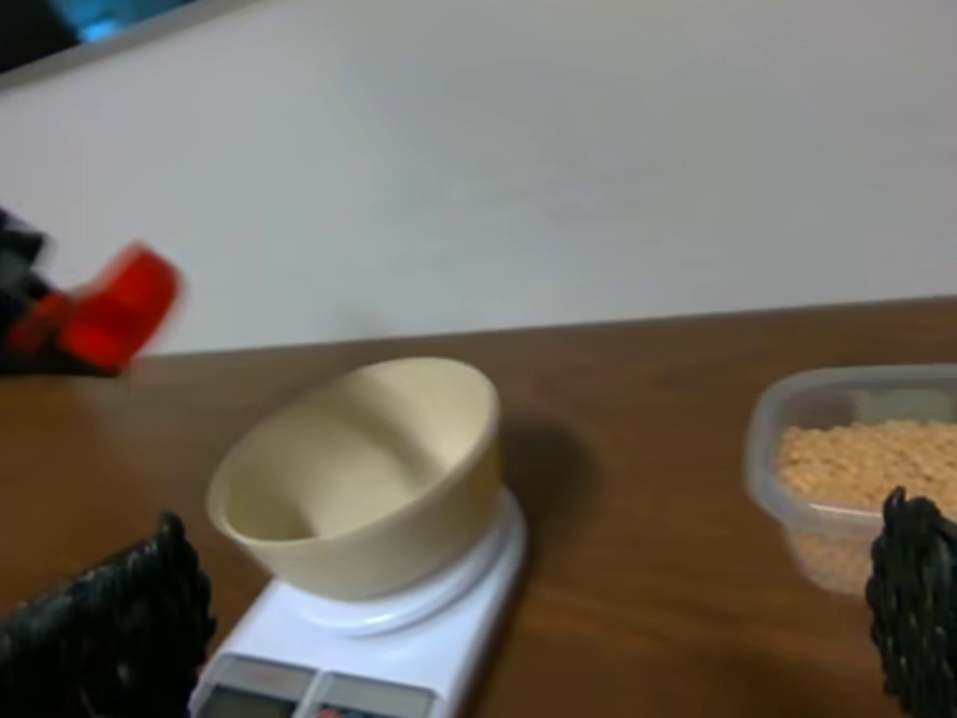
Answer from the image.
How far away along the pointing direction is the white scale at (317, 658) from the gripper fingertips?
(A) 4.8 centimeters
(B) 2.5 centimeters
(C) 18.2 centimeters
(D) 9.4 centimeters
C
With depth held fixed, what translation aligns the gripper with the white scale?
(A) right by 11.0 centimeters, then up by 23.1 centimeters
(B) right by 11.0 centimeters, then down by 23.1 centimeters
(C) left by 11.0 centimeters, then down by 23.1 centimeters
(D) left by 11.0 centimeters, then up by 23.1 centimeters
C
